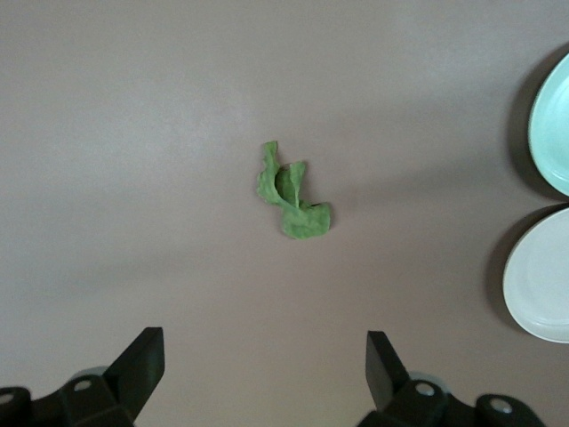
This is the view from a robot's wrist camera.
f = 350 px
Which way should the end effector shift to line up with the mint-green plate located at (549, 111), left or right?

right

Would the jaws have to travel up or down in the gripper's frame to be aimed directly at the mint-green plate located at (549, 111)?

up

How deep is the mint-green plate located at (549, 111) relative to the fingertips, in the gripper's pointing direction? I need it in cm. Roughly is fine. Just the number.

26

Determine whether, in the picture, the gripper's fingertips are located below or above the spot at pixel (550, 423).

above

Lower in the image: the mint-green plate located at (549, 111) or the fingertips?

the fingertips

